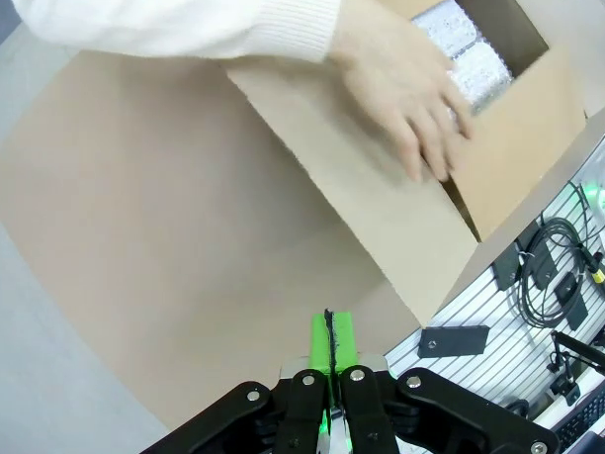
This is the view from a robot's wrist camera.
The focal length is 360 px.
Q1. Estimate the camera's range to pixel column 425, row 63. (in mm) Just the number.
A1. 252

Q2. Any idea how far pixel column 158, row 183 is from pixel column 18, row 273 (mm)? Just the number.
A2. 1317

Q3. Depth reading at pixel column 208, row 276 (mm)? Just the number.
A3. 434

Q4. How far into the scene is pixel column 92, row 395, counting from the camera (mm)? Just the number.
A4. 1273

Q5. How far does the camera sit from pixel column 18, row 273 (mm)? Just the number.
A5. 1184

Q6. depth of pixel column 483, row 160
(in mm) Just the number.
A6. 345

